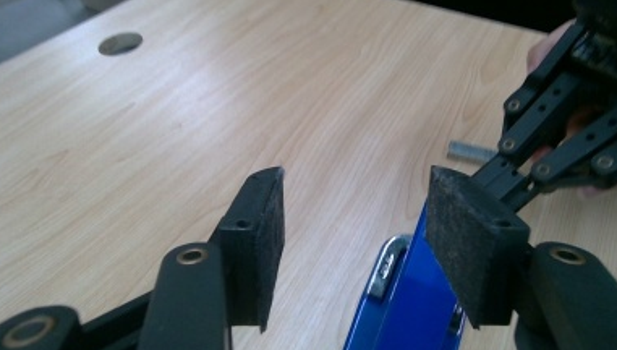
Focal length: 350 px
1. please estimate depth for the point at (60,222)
25.9 centimetres or so.
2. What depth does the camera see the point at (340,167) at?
That's 27.6 centimetres.
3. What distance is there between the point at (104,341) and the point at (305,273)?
It's about 16.8 centimetres.
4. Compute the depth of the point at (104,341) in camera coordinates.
6.2 centimetres, roughly.
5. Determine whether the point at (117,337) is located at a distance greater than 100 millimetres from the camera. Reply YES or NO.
NO
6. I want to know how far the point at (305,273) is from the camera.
The point at (305,273) sits about 22.3 centimetres away.
